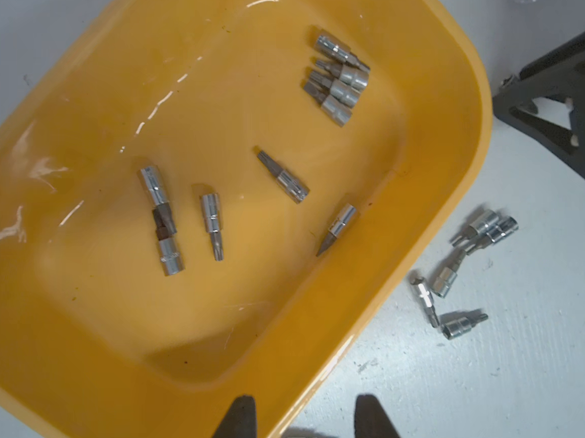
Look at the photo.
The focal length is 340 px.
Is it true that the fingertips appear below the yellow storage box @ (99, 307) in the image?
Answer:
Yes.
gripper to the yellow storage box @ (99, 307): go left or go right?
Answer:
My answer: left.
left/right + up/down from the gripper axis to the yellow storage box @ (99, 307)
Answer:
Move 4.0 inches to the left and 2.1 inches down.
